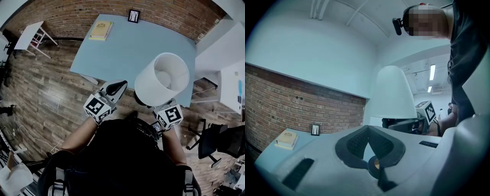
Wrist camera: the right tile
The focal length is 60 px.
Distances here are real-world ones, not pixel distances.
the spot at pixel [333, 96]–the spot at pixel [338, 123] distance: 43.5 cm
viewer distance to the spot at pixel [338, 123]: 80.9 cm
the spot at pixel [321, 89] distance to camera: 70.6 cm
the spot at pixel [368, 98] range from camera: 113.3 cm
